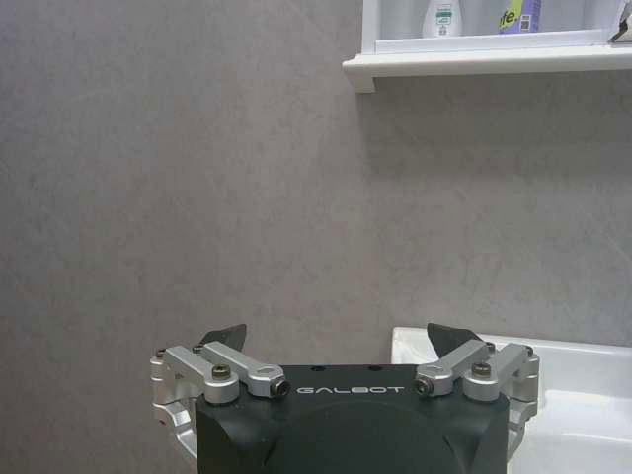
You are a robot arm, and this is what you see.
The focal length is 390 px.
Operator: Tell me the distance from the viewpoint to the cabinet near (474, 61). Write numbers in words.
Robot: Seventeen inches
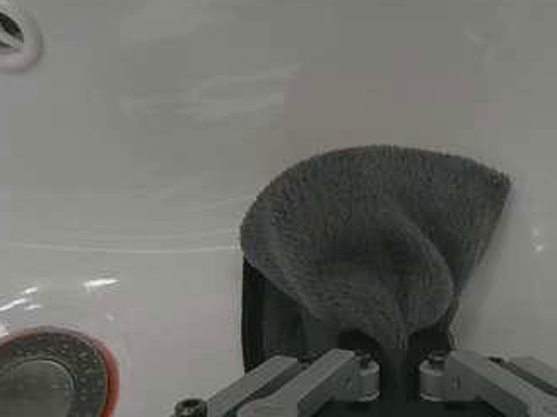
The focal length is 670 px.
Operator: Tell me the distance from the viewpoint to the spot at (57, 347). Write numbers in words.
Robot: Twelve inches
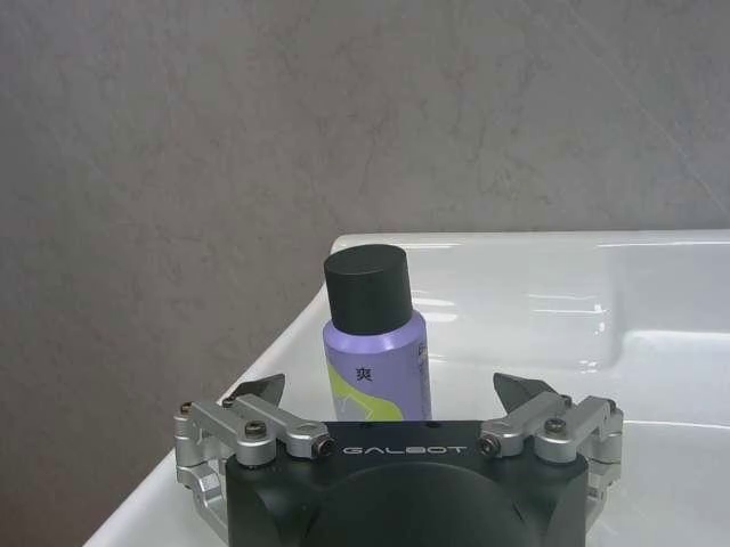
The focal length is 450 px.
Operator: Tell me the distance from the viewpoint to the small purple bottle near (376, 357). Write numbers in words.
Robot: Seven inches
